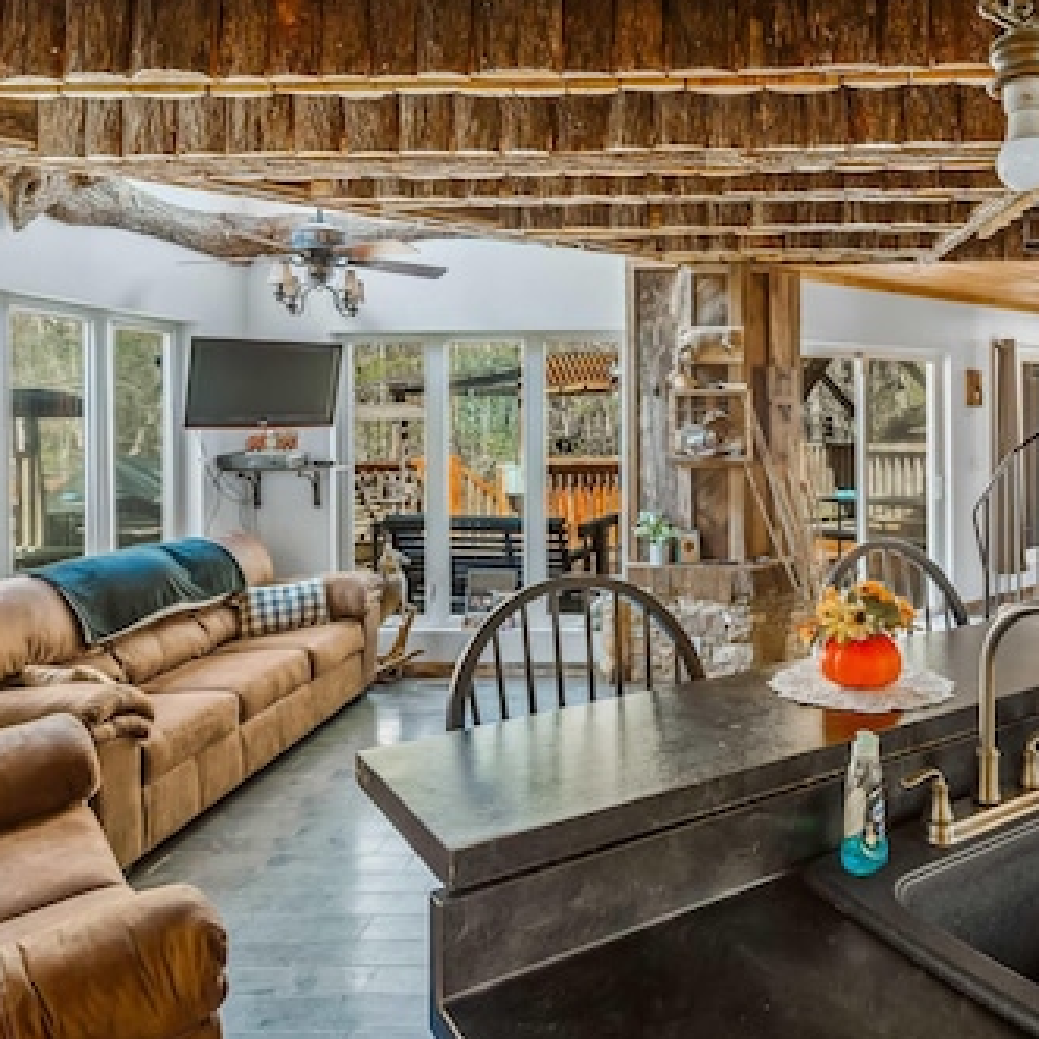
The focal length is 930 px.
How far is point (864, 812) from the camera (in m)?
1.276
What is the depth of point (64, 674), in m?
3.583
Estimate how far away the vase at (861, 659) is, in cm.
168.5
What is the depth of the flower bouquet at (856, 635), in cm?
168.5
